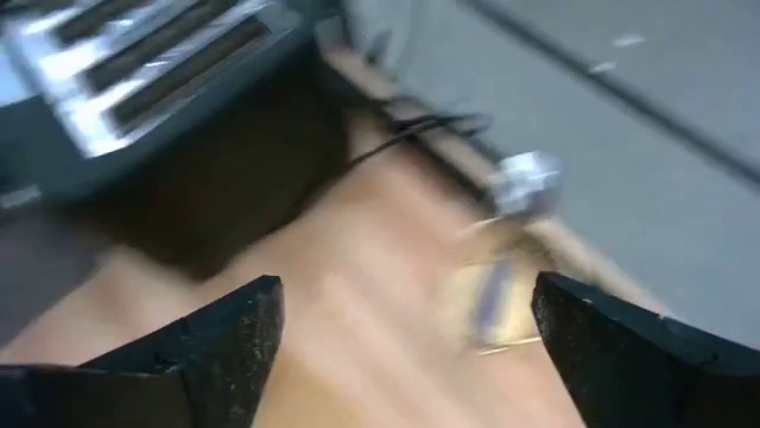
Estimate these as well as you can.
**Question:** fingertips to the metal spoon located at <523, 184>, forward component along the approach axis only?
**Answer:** 5.1 inches.

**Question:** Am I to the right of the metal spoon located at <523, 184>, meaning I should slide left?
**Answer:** No.

